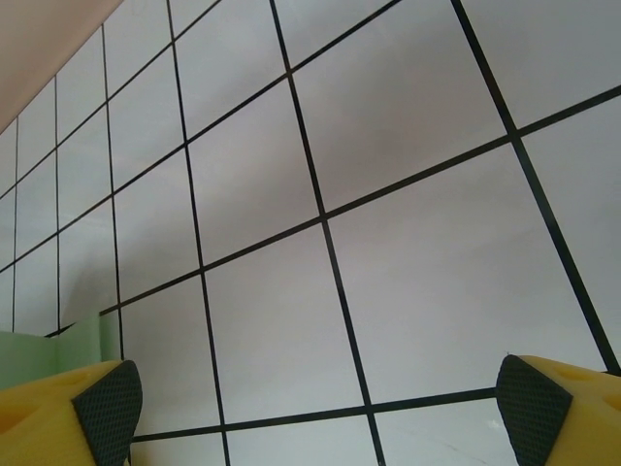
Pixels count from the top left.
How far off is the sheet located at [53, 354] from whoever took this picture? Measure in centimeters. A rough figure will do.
It's 35 cm away.
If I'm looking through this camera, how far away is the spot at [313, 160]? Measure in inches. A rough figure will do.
It's roughly 9 in from the lens.
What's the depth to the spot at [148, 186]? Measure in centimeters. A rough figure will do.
31 cm.
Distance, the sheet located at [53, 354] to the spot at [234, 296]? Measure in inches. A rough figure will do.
Approximately 9 in.
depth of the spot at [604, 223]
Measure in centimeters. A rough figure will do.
14 cm.
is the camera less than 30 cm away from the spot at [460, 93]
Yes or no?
Yes.
